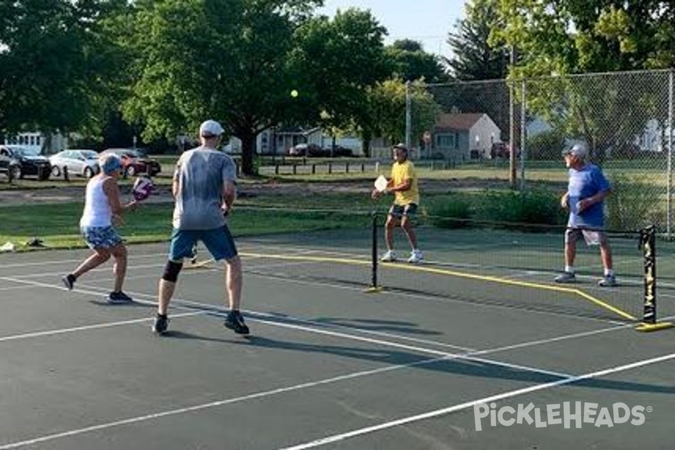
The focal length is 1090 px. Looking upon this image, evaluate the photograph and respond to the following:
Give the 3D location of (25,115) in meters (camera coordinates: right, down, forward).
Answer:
(-12.50, -4.40, 43.50)

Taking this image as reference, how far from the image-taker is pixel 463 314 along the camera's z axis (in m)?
12.1

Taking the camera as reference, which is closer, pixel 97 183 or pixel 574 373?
pixel 574 373

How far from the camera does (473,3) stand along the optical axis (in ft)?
113

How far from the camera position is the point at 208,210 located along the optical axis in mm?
10461

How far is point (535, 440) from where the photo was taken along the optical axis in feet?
22.3

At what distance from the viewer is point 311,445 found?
670 cm

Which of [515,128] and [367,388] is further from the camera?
[515,128]

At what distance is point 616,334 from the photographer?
1072 centimetres

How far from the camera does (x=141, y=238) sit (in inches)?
884

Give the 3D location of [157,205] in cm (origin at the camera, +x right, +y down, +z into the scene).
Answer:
(-573, -62, 3466)

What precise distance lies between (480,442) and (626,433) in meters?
0.99

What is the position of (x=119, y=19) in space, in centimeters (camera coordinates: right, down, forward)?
(-1049, -989, 5231)

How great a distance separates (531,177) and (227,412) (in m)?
25.5

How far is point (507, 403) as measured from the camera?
25.5 feet

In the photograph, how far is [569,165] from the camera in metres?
14.9

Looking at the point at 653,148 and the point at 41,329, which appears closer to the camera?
the point at 41,329

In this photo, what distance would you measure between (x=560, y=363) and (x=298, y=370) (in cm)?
224

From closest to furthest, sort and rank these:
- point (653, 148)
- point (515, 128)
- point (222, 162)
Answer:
point (222, 162) → point (653, 148) → point (515, 128)

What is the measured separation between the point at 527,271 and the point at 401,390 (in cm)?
831

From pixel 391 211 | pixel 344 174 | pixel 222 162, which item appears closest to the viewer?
pixel 222 162

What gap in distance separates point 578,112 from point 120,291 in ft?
43.6

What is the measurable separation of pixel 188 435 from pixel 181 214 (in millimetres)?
3915
